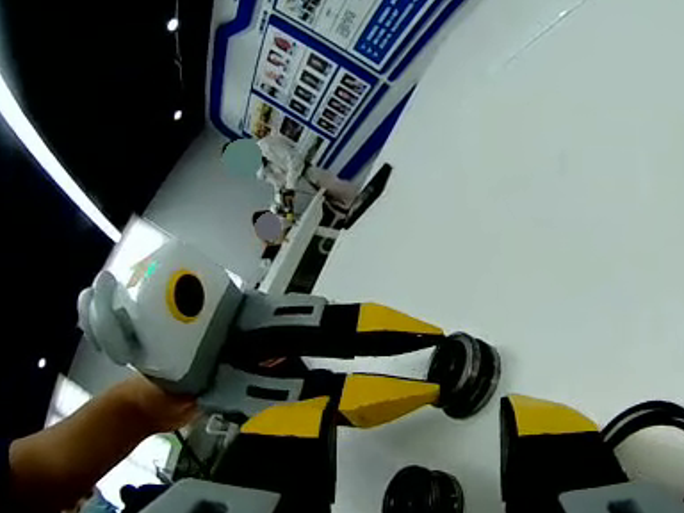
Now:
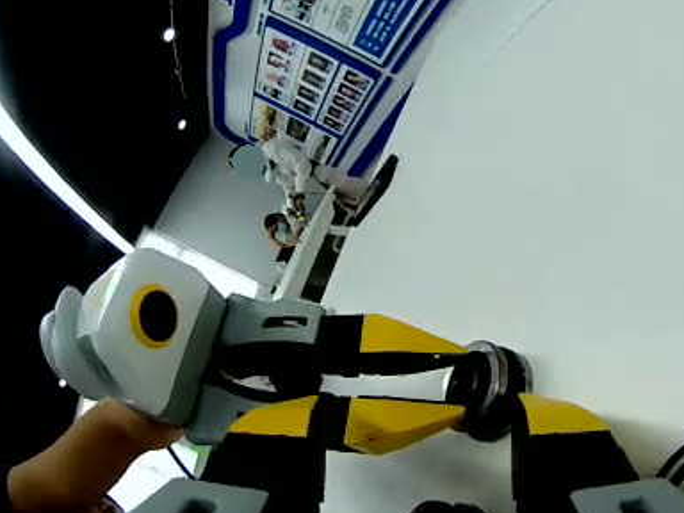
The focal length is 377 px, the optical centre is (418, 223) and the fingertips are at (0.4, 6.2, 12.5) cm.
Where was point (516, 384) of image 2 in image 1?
[487, 369]
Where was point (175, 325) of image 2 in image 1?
[202, 305]
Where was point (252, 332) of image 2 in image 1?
[264, 319]
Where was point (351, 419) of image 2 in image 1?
[346, 393]
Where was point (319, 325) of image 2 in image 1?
[323, 312]
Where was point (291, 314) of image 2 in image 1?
[298, 304]
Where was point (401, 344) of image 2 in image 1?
[392, 326]
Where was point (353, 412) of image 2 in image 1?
[347, 387]
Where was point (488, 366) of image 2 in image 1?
[464, 353]
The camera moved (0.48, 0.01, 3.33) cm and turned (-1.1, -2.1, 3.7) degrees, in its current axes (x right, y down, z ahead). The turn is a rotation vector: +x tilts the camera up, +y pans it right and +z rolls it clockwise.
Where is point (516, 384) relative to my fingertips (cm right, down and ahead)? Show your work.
Match in image 1: (487, 369)
Lens distortion: too large to triangulate
Depth ≈ 13.5 cm
Right of the camera ≈ 3.8 cm
Down from the camera ≈ 6.3 cm
From the fingertips = (right, down, depth) - fingertips = (3.8, 6.3, 13.5) - (0.4, 6.2, 12.5) = (3.4, 0.1, 1.0) cm
Would closing now pinch that exact spot? maybe
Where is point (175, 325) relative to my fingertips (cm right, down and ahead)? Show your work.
Match in image 1: (202, 305)
Lens distortion: too large to triangulate
Depth ≈ 13.9 cm
Right of the camera ≈ -10.9 cm
Down from the camera ≈ 4.5 cm
From the fingertips = (right, down, depth) - fingertips = (-10.9, 4.5, 13.9) - (0.4, 6.2, 12.5) = (-11.3, -1.7, 1.4) cm
Would closing now pinch that exact spot? no
